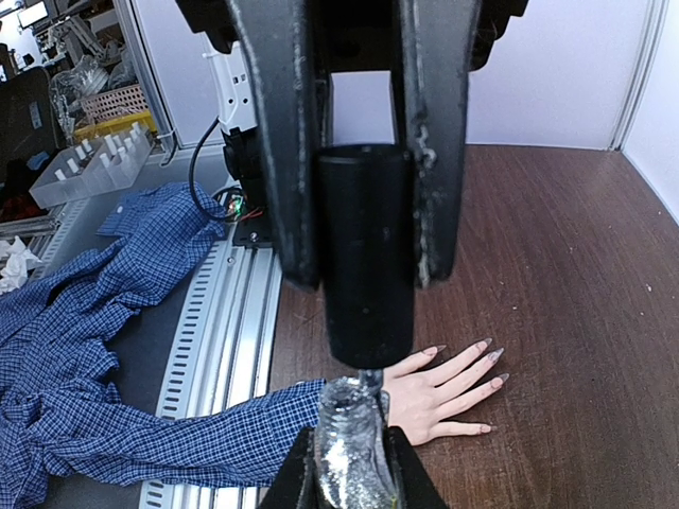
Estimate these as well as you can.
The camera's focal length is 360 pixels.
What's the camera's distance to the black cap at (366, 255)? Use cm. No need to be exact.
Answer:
5cm
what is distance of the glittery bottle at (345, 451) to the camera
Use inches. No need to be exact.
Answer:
3in
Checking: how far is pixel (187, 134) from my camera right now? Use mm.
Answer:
687mm
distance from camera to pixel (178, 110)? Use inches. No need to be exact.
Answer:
25in
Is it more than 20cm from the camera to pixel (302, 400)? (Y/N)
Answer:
Y
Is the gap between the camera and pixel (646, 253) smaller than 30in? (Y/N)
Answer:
Y
